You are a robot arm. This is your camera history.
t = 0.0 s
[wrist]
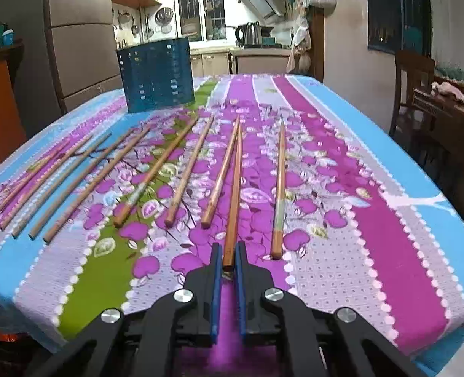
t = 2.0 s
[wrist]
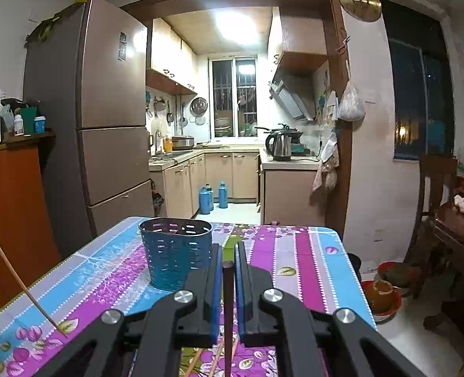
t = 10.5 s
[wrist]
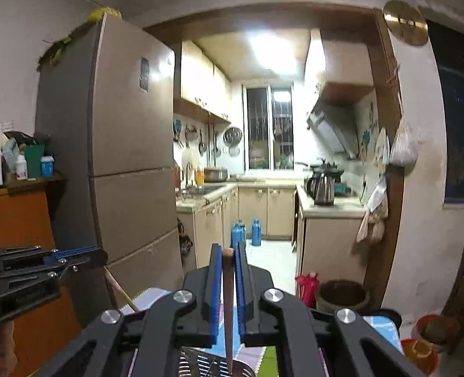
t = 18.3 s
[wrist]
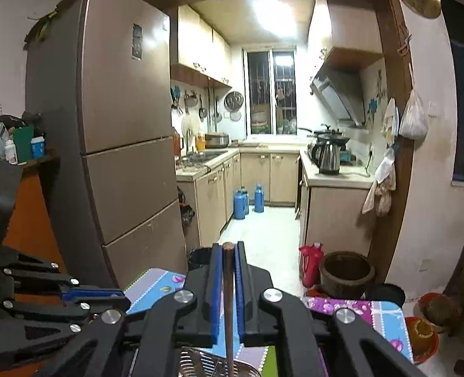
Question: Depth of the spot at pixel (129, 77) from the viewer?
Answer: 83.8 cm.

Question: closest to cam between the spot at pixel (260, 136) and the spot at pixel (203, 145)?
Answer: The spot at pixel (203, 145).

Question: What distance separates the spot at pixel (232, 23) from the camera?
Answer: 225.6 cm.

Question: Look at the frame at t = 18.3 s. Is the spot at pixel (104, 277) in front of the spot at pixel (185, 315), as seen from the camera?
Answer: No.

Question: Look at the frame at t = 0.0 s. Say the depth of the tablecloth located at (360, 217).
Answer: 16.7 cm.

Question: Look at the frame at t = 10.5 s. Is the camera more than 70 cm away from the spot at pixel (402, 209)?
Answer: Yes.

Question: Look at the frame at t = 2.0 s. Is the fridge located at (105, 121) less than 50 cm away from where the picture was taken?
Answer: No.

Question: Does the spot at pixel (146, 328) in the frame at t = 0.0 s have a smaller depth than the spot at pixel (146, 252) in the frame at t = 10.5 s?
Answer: Yes.

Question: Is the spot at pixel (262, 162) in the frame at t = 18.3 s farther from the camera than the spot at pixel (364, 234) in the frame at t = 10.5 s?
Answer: Yes.

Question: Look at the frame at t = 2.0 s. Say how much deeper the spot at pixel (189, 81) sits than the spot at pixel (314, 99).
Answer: 83.8 cm.

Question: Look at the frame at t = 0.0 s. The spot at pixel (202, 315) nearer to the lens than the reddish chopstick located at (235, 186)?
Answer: Yes.

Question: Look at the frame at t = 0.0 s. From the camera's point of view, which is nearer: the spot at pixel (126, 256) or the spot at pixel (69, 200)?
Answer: The spot at pixel (126, 256).

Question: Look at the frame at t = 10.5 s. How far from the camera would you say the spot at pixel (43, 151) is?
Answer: 73.2 cm.

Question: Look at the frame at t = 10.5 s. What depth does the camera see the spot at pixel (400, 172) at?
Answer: 109.1 cm.

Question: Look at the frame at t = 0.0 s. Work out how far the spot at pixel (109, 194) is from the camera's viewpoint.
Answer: 21.2 cm.

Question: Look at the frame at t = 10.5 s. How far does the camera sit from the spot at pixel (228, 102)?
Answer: 328.6 cm.

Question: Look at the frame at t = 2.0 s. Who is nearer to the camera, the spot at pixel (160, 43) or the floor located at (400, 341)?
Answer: The floor located at (400, 341).

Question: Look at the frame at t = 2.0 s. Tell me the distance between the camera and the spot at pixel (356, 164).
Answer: 140.4 cm.

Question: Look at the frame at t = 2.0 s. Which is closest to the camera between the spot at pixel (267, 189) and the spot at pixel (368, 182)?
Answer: The spot at pixel (368, 182).

